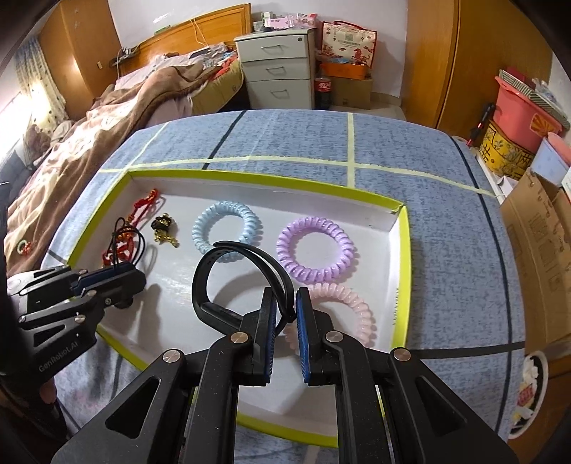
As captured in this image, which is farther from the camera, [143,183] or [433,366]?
[143,183]

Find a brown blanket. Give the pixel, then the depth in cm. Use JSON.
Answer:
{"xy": [118, 104], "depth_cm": 88.4}

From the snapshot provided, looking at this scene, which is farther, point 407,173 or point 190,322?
point 407,173

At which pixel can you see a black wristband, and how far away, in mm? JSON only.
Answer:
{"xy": [214, 282], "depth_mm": 149}

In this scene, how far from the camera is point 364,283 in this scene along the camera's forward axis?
138 millimetres

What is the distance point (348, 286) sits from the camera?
138 mm

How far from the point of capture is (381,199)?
137 mm

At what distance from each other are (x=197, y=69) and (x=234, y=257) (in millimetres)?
1288

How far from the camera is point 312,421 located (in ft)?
0.31

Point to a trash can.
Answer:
[534,386]

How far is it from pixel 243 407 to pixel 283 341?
0.164ft

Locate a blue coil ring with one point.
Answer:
(225,228)

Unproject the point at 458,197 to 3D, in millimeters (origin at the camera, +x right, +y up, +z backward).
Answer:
(177, 43, -167)

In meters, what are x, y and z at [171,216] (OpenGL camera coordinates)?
(-0.107, 0.022, -0.189)

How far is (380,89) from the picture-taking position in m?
1.22

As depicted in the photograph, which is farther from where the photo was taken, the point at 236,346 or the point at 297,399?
the point at 297,399

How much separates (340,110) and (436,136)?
4.116 feet

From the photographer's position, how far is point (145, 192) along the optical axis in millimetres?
216

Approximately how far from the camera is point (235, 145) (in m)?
0.24

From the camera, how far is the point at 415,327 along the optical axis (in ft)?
0.39

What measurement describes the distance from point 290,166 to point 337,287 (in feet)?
0.42
